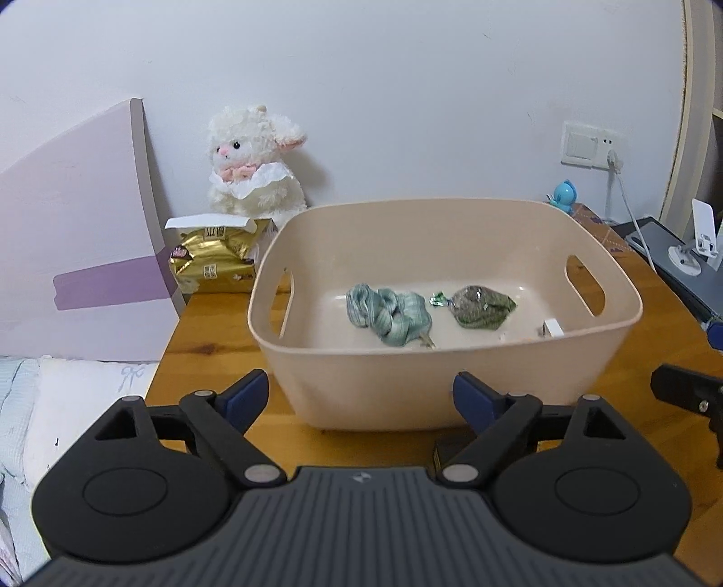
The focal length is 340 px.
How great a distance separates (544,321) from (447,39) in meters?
0.474

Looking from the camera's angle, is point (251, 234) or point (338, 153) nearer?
point (251, 234)

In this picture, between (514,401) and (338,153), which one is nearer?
(514,401)

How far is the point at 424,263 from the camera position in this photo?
15.40 inches

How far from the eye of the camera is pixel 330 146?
0.556 m

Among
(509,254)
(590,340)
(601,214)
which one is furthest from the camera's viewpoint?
(601,214)

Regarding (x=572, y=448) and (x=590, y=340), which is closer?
(x=572, y=448)

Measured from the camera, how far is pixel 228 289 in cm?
43.6

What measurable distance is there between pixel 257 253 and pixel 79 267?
0.496 m

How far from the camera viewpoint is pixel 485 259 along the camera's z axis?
0.386 m

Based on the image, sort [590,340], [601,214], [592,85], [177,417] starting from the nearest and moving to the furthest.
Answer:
[177,417]
[590,340]
[592,85]
[601,214]

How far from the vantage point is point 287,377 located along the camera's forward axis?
0.719ft

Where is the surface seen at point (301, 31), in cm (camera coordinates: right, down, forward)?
(-10.2, -42.9, 41.9)

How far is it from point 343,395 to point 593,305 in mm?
357

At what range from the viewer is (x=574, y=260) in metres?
0.454

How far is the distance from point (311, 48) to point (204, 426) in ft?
1.872

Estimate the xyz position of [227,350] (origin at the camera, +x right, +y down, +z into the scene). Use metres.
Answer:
(-0.155, 0.063, 0.361)

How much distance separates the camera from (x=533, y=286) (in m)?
0.382

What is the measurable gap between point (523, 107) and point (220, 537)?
689mm

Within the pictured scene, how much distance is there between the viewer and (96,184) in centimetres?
46.7

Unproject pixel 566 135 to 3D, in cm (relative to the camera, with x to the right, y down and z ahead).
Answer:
(40.9, -32.3, 53.6)

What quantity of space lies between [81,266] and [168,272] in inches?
9.20

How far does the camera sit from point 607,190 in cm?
61.3
